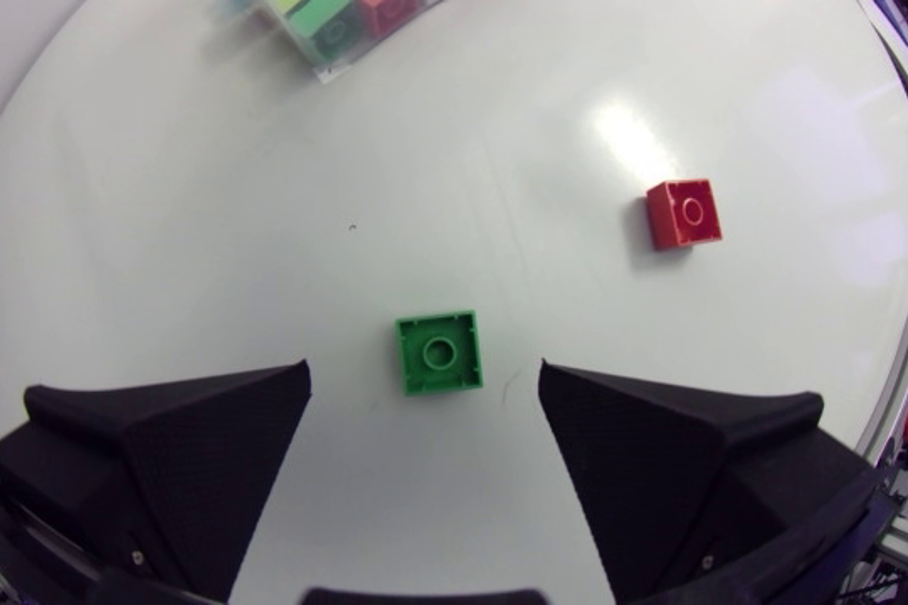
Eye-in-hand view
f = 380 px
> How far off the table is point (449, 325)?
0.017 m.
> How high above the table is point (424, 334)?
0.017 m.
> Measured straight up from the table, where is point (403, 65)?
0.000 m.
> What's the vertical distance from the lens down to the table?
0.172 m.
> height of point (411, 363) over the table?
0.017 m.
